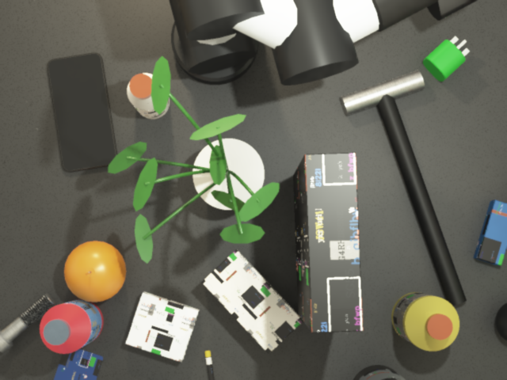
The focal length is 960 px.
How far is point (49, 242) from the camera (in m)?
1.290
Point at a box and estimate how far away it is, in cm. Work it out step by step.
Location: (493, 234)
Edge pixels: (487, 261), (504, 203)
Size in pixels = √((504 − 487)² + (261 − 203)²) = 60 px
True size ≈ 8.1 cm
Distance from the camera = focal length × true size ÷ size in pixels = 960 × 8.1 ÷ 60 = 129.6 cm
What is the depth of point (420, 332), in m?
1.150
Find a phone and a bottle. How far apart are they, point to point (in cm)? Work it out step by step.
Phone: pixel (81, 112), depth ≈ 129.3 cm
Bottle: pixel (70, 325), depth ≈ 114.2 cm
Offset across the image ≈ 26.8 cm
Depth offset = 129.3 − 114.2 = 15.1 cm
Straight-line distance = √(offset across the image² + depth offset²) = √(26.8² + 15.1²) = 30.8 cm
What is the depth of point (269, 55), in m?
1.306
